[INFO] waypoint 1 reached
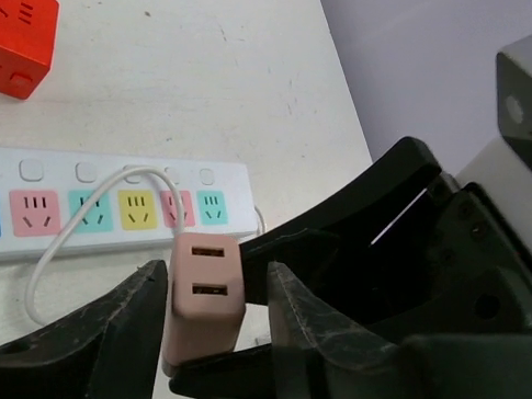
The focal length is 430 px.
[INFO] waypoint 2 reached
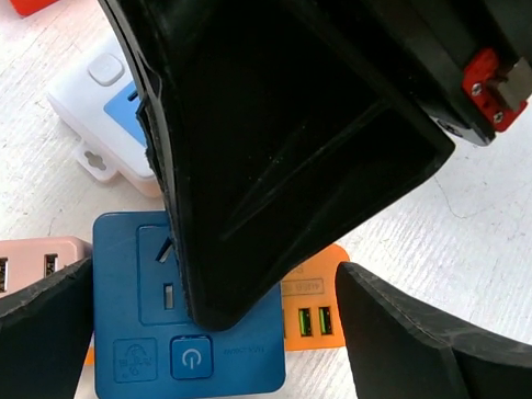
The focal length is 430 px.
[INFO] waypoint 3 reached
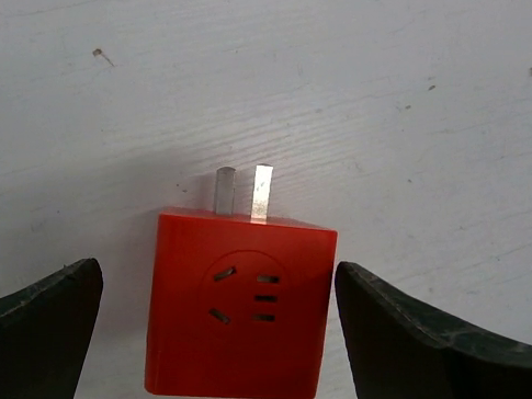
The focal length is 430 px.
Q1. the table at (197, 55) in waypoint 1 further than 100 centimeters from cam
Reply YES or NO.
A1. NO

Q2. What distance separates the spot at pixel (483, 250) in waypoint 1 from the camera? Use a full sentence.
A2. The depth of the spot at pixel (483, 250) in waypoint 1 is 15.3 centimeters.

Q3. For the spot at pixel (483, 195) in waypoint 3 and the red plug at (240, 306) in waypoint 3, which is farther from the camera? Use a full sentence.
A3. For the spot at pixel (483, 195) in waypoint 3 versus the red plug at (240, 306) in waypoint 3, the deeper object is the spot at pixel (483, 195) in waypoint 3.

